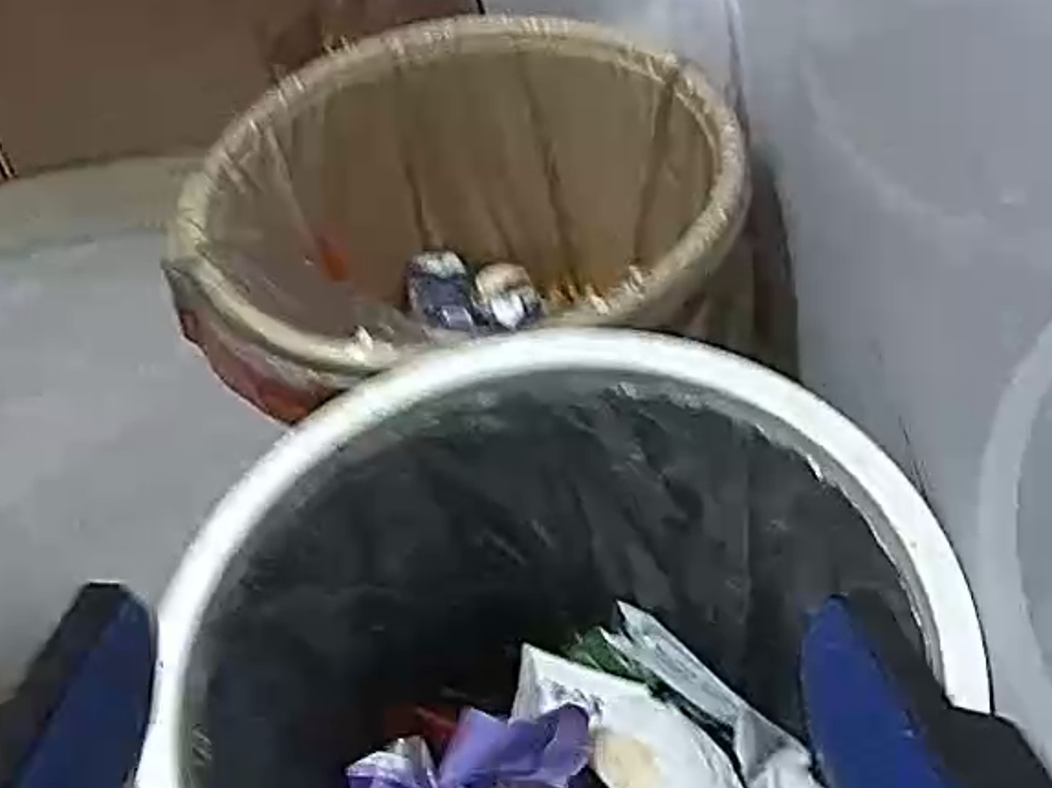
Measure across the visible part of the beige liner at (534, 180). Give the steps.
Real size ≈ 28.7 cm
Edges: (163, 263), (744, 134)
Size in pixels = √((744 − 163)² + (263 − 134)²) = 595 px
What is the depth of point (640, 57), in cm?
60.7
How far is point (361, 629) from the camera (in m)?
0.400
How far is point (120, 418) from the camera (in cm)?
85.2
